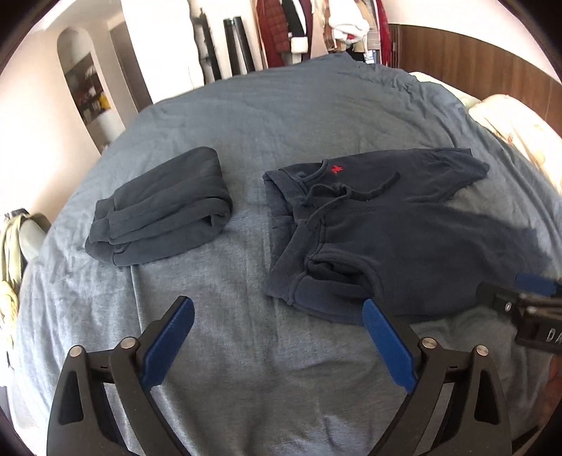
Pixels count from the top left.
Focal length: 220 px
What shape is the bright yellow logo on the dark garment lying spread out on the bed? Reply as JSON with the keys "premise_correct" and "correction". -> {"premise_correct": false, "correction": "The small mark on the dark garment is red, not bright yellow."}
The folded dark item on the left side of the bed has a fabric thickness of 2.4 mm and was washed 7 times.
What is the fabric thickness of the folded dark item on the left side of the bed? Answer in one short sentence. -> Its fabric thickness is 2.4 mm.
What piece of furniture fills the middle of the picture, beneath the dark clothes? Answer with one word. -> Bed
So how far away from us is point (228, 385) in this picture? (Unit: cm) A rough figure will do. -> 16cm.
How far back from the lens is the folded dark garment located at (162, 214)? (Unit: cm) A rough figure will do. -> 25cm.
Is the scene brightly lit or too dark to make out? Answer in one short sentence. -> The scene is brightly lit and easy to make out.
